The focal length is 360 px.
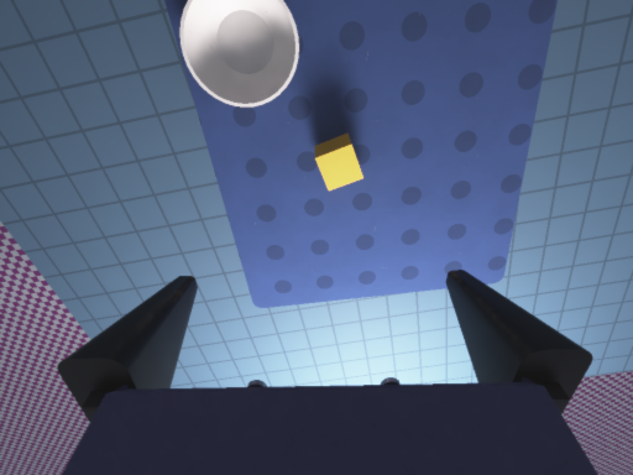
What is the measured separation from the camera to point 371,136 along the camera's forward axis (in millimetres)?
382

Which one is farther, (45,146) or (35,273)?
(35,273)

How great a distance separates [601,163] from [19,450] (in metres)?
2.841

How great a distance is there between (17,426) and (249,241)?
7.461 feet

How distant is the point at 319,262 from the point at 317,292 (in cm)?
5.0

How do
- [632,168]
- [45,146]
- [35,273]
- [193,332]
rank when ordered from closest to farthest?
[45,146], [632,168], [193,332], [35,273]

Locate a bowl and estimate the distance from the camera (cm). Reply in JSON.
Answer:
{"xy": [240, 48], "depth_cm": 33.2}

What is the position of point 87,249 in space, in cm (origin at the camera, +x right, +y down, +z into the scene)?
(-28.7, 1.5, 45.1)

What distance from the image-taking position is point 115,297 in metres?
0.494

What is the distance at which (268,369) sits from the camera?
0.580 meters

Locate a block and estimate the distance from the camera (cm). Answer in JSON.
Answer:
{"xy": [338, 162], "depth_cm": 35.7}

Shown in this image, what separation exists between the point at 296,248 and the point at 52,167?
0.933ft

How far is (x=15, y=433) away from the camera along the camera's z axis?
1915 millimetres

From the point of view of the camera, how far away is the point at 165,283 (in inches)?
19.01

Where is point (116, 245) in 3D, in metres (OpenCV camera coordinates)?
(-0.249, 0.010, 0.449)

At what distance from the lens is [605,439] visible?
206.4 centimetres

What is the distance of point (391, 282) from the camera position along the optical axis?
48.9 cm

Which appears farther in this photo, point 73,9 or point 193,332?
point 193,332

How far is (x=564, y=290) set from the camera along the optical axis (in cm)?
50.2
